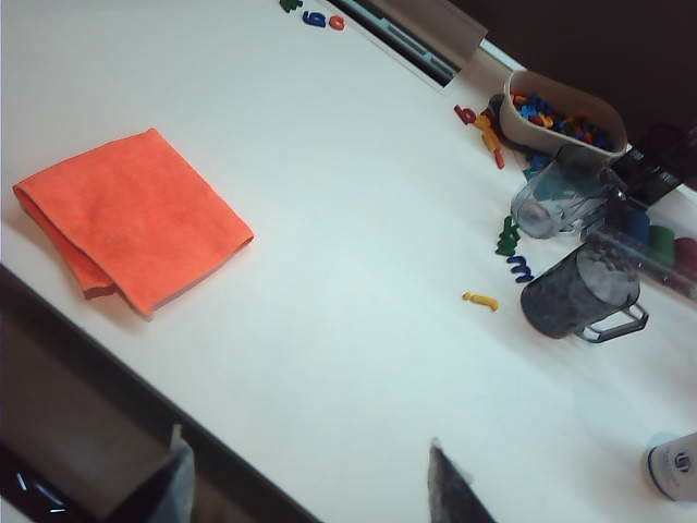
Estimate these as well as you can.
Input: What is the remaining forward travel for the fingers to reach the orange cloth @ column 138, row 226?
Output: 335 millimeters.
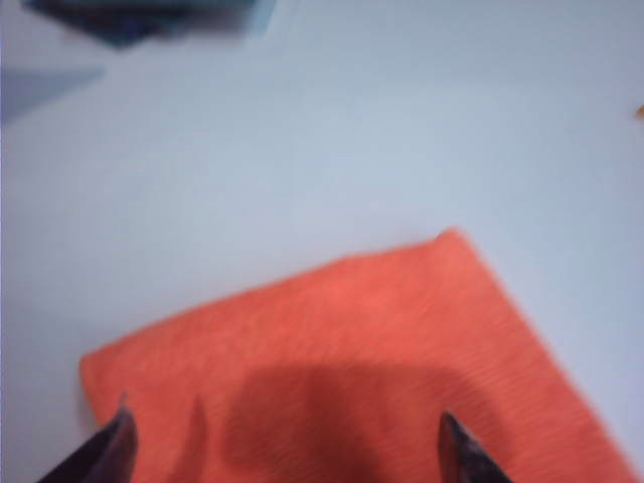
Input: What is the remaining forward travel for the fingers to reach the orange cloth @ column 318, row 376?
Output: 39 millimeters.
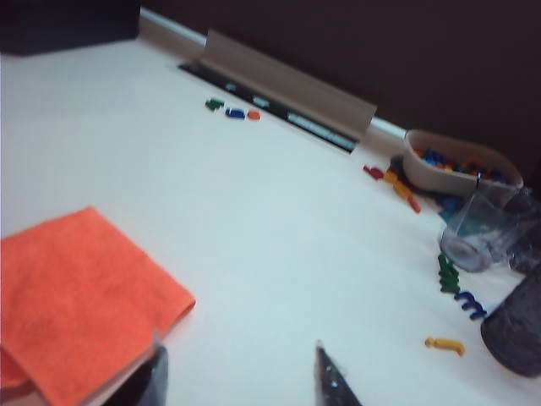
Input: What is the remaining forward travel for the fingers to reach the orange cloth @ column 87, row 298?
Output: 170 millimeters.
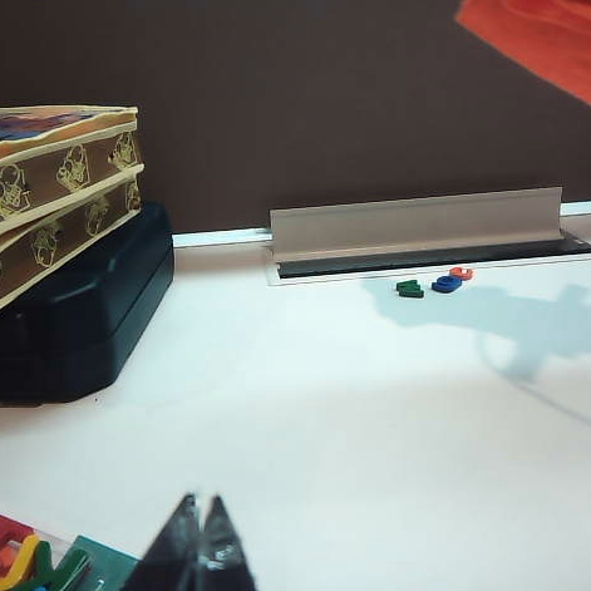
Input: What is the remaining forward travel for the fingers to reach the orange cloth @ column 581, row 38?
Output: 350 millimeters.
